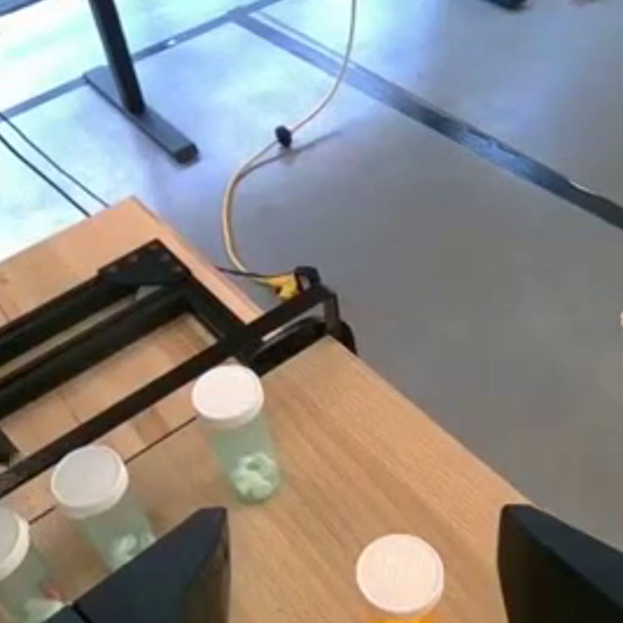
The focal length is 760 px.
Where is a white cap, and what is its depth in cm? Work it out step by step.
Position in the image: (400, 570)
Endpoints: (358, 576), (442, 576)
Span in the image = 442 - 358 = 84 px
Actual span ≈ 2.5 cm
Depth = focal length × actual span / span in the image = 760 × 2.5 / 84 = 22.6 cm
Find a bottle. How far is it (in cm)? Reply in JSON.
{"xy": [229, 386], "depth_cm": 28.6}
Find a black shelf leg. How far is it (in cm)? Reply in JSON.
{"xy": [115, 80], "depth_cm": 255.9}
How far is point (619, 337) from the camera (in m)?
1.68
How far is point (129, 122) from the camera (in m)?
2.59
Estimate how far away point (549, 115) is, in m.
2.29
